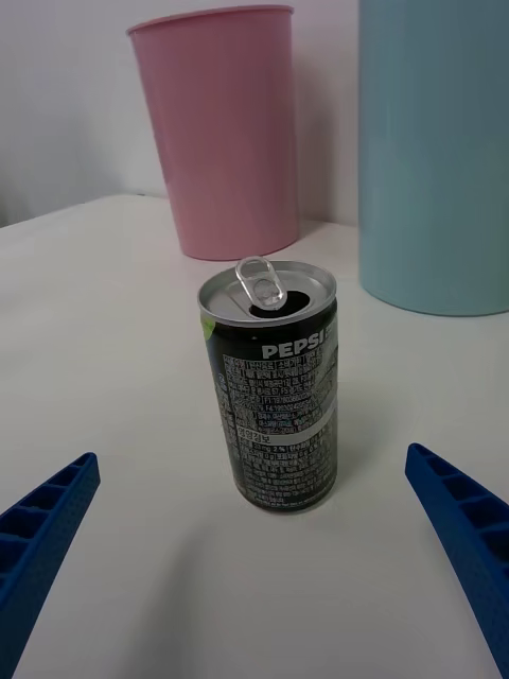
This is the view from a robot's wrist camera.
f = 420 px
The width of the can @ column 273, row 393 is 5.0 centimeters.
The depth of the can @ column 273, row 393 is 15.1 centimeters.
